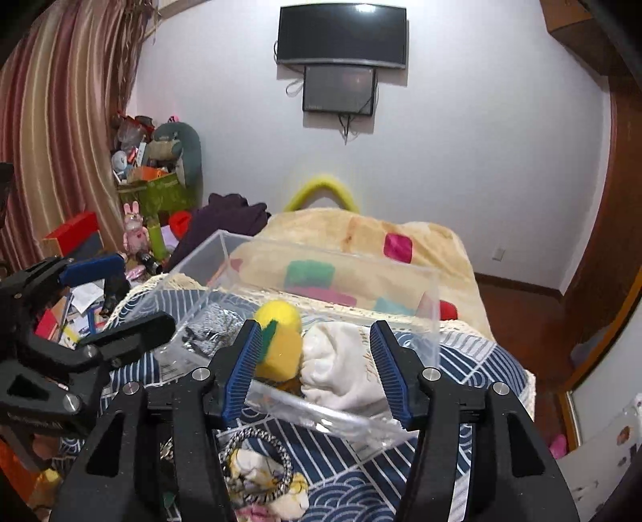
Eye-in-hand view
extra depth of point <389, 442> over point <248, 347>: 6 centimetres
viewer distance to point <207, 296>: 28 centimetres
closer one (point <358, 340>, point <191, 148>): point <358, 340>
point <141, 135> depth from viewpoint: 131 centimetres
line length point <248, 347> to point <207, 296>: 21 centimetres
point <435, 322> depth from viewpoint: 17 centimetres
